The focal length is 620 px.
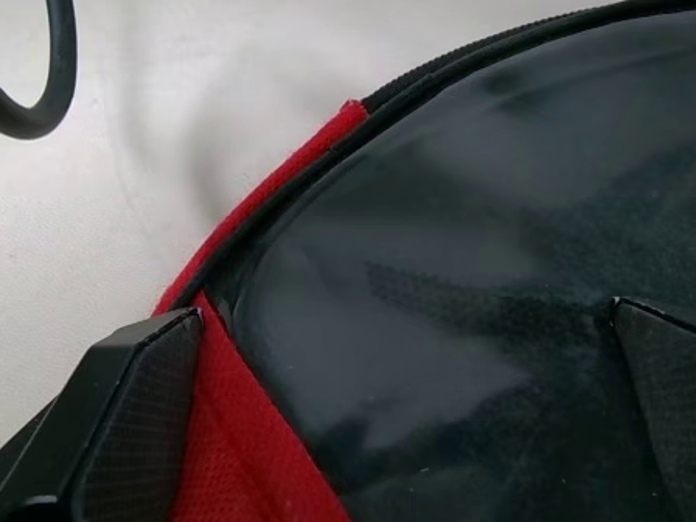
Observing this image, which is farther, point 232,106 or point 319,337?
point 232,106

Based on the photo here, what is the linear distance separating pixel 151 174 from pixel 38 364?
0.05 meters

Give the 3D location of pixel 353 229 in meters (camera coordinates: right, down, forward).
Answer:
(0.001, -0.006, 0.110)

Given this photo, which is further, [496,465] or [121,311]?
[121,311]

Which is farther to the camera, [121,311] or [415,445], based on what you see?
[121,311]

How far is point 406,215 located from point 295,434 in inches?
1.72

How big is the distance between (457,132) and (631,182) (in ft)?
0.11

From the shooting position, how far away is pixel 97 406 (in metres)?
0.07

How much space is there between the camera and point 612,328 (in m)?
0.10

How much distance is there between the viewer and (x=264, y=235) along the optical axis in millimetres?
110

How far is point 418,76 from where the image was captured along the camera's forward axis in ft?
0.41

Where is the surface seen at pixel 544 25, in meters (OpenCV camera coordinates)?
(0.041, -0.049, 0.127)

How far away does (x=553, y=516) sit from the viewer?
0.286 ft

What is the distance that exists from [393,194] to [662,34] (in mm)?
67

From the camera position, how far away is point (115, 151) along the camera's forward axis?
141 mm

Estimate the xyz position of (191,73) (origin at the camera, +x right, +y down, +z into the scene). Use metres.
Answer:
(-0.039, -0.047, 0.155)

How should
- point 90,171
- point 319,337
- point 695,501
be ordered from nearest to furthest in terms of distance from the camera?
point 695,501 < point 319,337 < point 90,171

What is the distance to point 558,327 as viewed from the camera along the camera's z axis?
0.332 ft

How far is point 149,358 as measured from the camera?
0.08 m

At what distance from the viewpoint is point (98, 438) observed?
0.06 metres

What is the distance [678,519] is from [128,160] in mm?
126

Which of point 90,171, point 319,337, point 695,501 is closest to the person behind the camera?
point 695,501
